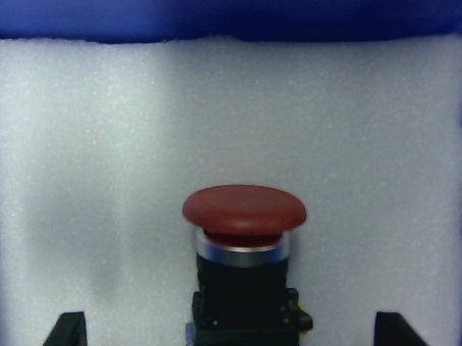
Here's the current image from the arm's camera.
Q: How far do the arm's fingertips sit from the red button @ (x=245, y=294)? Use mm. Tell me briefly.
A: Measured at the fingertips, my distance to the red button @ (x=245, y=294) is 23 millimeters.
